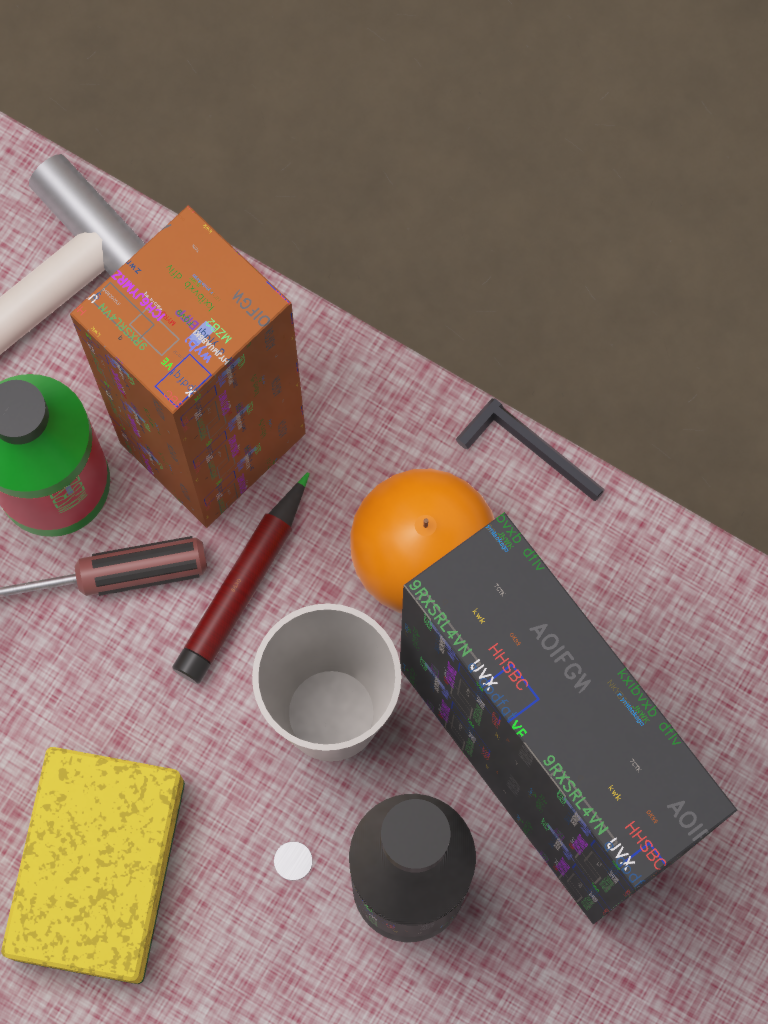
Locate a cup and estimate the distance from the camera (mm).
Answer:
[327,680], 1211 mm

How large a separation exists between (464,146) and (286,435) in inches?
35.25

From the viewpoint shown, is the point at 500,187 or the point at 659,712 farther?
the point at 500,187

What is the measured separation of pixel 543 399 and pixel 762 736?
2.687ft

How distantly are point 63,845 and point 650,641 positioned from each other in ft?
1.097

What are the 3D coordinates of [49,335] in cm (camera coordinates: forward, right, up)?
(126.6, -19.0, 10.0)

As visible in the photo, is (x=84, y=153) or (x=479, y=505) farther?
(x=84, y=153)

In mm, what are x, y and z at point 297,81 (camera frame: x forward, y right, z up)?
(2073, -80, 400)

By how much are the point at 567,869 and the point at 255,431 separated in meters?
0.277

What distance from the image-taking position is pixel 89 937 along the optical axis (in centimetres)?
114.7

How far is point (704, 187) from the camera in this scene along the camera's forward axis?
2047 millimetres

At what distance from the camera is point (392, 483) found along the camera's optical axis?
3.875ft

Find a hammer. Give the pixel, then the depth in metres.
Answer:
[75, 258], 1.251 metres

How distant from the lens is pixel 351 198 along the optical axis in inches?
80.43

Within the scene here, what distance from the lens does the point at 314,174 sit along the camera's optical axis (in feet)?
6.722

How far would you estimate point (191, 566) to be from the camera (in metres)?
1.211

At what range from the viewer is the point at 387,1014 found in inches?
46.05

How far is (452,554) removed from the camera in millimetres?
1025

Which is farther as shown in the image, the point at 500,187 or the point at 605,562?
the point at 500,187
